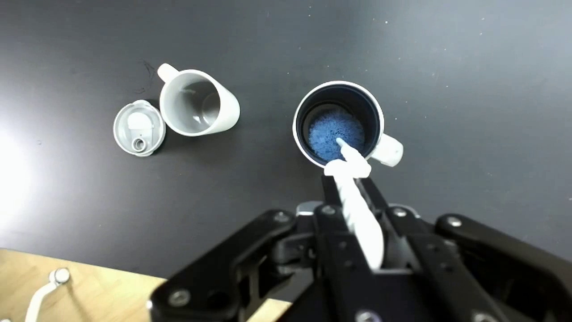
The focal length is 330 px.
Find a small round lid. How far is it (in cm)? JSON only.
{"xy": [140, 128], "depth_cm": 55.5}
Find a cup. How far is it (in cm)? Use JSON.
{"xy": [199, 104], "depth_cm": 53.7}
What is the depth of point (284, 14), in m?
0.529
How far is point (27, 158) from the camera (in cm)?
59.3
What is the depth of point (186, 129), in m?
0.445
